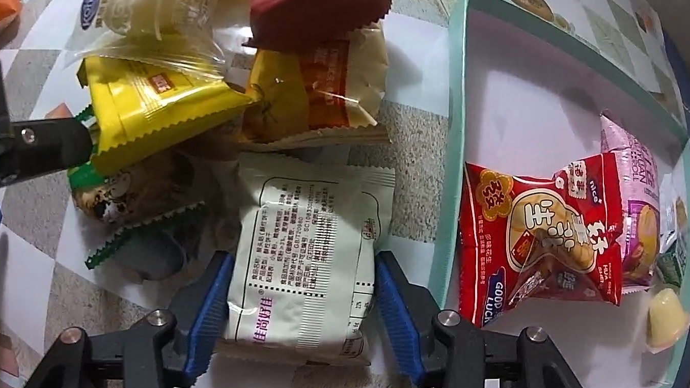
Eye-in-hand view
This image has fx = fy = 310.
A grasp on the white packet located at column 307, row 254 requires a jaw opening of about 5 cm.
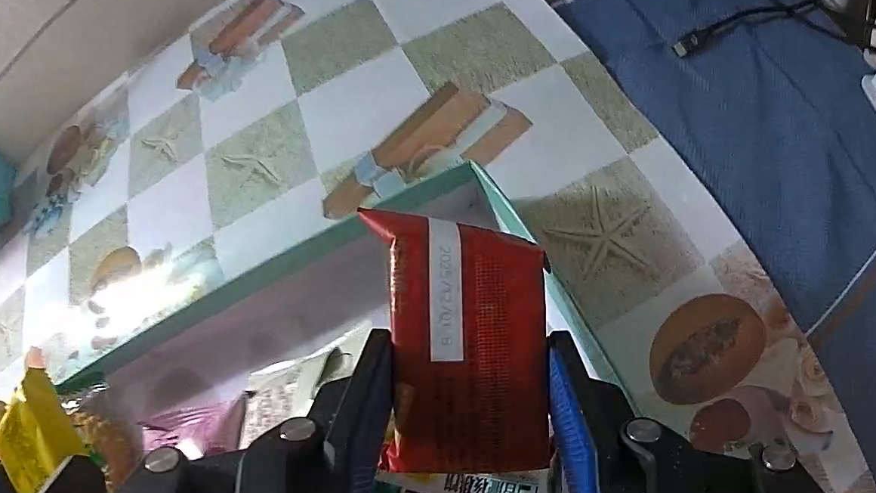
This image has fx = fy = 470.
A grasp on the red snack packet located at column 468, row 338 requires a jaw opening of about 4 cm.
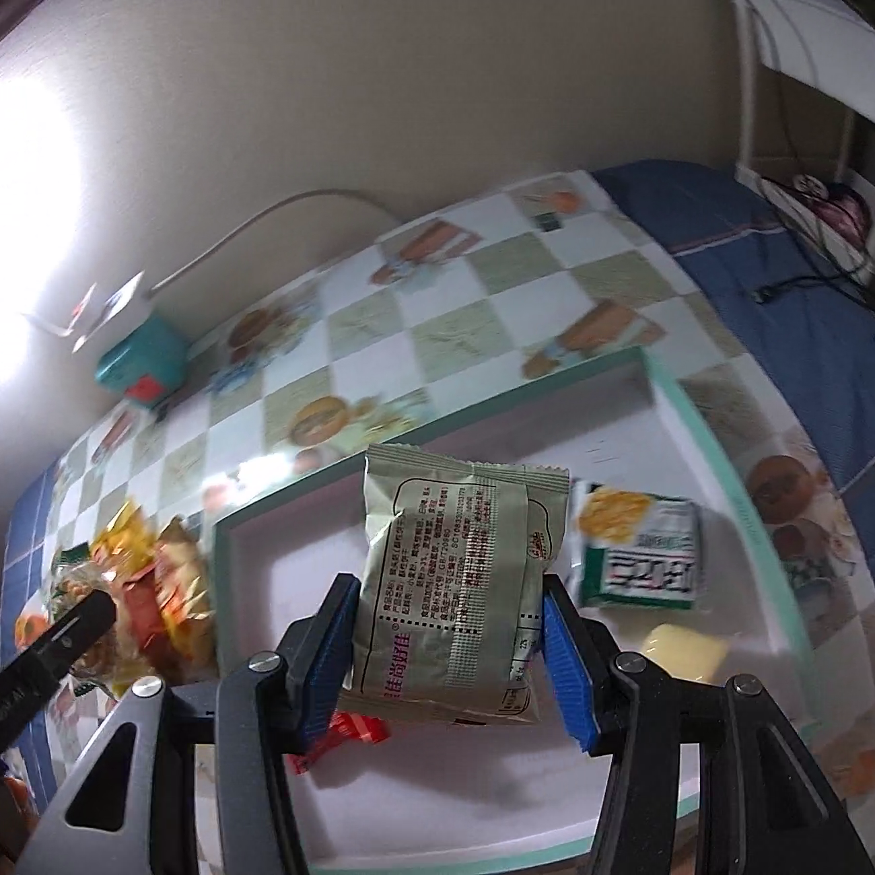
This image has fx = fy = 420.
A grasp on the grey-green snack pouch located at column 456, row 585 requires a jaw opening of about 5 cm.
